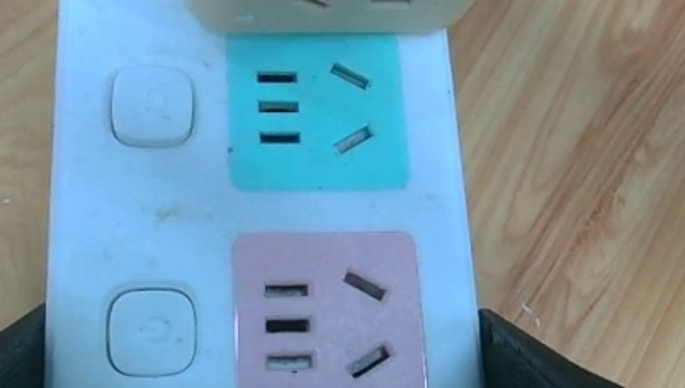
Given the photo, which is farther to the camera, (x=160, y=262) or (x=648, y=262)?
(x=648, y=262)

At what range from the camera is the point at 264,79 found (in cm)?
14.2

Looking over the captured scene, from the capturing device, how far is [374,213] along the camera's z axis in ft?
0.447

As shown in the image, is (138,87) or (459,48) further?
(459,48)

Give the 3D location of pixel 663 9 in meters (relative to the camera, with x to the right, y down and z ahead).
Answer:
(0.085, -0.049, 0.206)

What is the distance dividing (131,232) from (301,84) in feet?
0.140

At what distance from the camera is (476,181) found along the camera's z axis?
178 mm

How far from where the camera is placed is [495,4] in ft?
0.641

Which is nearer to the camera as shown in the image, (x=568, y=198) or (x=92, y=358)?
(x=92, y=358)

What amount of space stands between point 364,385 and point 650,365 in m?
0.082

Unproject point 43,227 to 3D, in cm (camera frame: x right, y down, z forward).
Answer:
(-6.5, 0.7, 15.4)

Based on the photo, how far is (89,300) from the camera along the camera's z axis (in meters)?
0.124

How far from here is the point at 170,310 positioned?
125 mm

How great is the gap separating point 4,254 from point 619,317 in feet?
0.457

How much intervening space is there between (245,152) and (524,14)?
3.79 inches

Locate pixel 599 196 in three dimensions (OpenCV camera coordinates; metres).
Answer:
(0.062, 0.001, 0.184)

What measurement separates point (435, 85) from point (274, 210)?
41 mm

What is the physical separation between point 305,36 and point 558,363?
0.248 ft

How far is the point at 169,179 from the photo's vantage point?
132mm

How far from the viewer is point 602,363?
171 mm

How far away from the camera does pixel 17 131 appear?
0.159 metres
